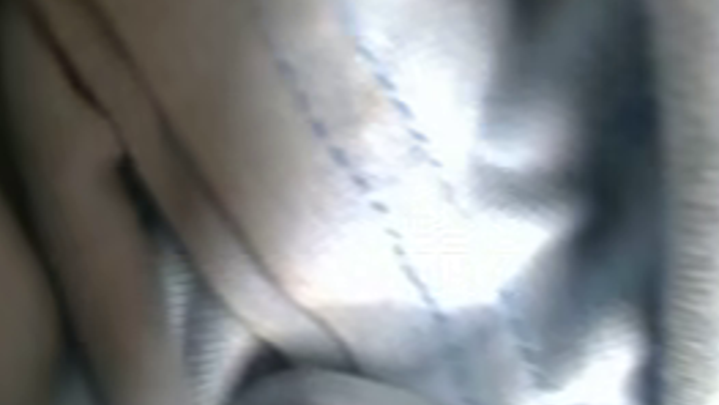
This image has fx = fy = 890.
[INFO] the surface at (703, 346) depth from viewpoint: 9.3 cm
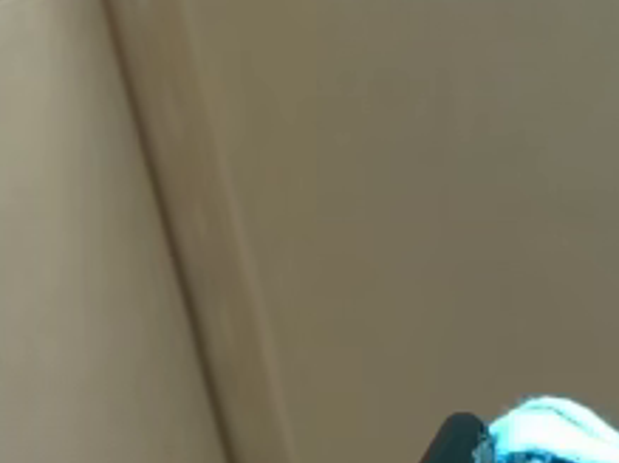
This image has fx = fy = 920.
[INFO] the surface at (510, 151) depth from viewpoint: 64.9 cm
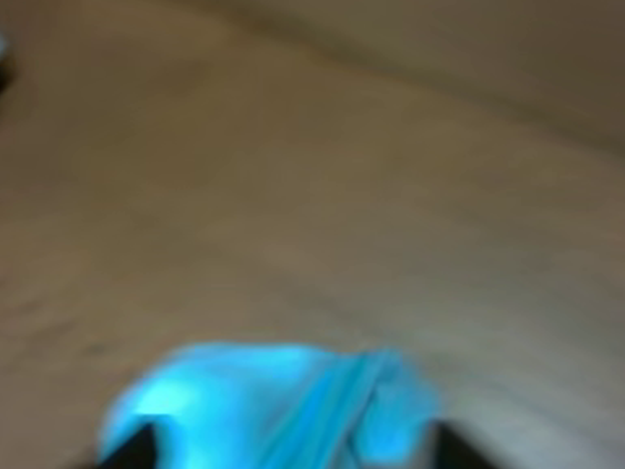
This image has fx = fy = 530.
[INFO] the surface at (476, 388) depth from viewpoint: 28.0 cm
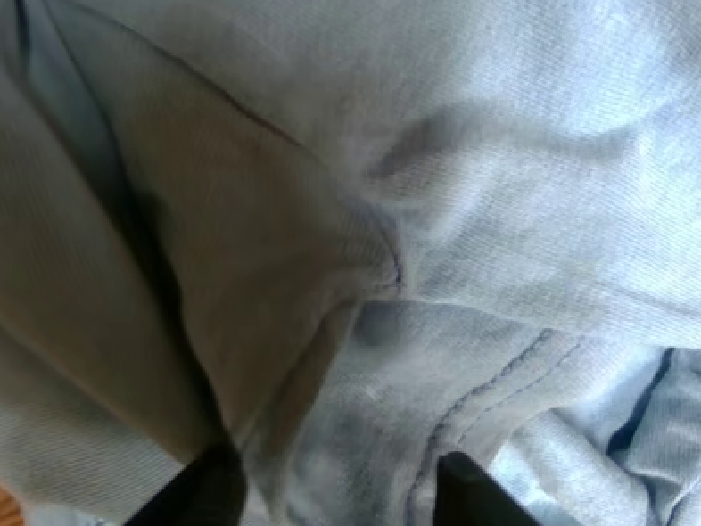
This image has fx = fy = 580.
[INFO] the surface at (669, 514) depth from viewpoint: 13.7 cm
